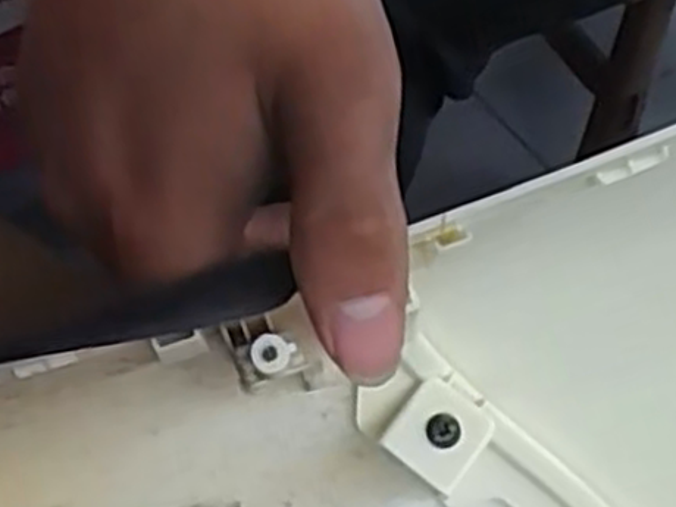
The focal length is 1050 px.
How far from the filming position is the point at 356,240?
207mm

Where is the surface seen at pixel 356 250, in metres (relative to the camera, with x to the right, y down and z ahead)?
(0.003, -0.001, 0.208)

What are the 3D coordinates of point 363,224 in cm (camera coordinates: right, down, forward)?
(0.5, -0.6, 20.6)

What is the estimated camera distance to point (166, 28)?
0.741 feet

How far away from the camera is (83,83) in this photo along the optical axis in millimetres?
241

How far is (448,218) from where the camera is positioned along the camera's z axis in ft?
0.753

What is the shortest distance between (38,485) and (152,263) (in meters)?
0.070

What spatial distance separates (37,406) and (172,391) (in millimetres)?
33

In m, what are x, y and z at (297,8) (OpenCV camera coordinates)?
(-0.009, -0.051, 0.218)

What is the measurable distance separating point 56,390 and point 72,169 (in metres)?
0.052

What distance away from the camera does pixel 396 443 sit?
26.8 centimetres

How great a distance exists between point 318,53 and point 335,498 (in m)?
0.132

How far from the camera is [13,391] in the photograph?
230mm

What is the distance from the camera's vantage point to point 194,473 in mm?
272

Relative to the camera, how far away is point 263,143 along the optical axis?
0.724ft

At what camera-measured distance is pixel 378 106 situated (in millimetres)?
219

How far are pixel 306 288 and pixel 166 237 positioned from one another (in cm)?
3.5

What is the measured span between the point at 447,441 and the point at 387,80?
0.319ft
